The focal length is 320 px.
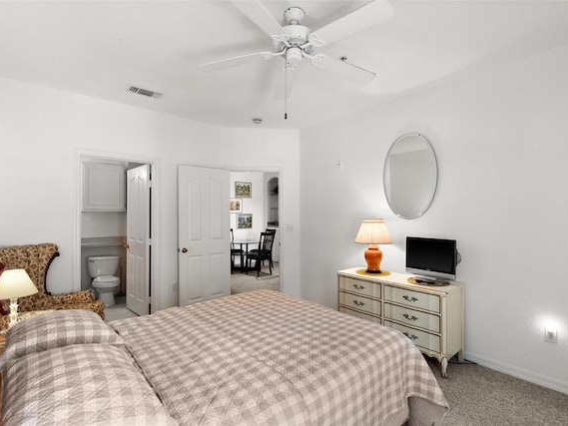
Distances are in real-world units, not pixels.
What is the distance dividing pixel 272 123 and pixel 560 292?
11.3 ft

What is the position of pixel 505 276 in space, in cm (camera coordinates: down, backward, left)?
(52, -265, -182)

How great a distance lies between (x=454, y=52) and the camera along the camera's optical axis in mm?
2439

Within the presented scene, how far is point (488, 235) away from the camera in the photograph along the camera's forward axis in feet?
9.01

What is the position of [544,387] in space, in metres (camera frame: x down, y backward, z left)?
(1.30, -2.41, -1.94)

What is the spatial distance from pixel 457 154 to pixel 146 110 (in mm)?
3366

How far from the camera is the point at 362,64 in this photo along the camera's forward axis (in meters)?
2.62

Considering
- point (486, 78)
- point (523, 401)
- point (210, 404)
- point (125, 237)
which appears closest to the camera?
point (210, 404)

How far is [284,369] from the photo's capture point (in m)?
1.40

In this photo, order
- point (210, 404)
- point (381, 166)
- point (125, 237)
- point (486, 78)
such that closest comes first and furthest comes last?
point (210, 404)
point (486, 78)
point (381, 166)
point (125, 237)

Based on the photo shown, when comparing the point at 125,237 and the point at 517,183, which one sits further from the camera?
the point at 125,237

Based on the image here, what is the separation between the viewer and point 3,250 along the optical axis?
279 centimetres

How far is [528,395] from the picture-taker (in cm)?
230

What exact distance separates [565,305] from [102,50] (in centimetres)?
390

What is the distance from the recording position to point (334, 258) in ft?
13.6

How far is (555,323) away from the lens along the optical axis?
240 cm

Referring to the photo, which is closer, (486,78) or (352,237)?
(486,78)

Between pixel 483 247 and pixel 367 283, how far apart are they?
104cm

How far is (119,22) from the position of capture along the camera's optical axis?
81.3 inches

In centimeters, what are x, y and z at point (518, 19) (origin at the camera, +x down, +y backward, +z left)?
(-123, -204, -149)

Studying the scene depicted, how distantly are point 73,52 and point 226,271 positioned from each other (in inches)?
117

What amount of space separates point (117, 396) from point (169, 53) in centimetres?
232

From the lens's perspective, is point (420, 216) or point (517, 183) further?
point (420, 216)
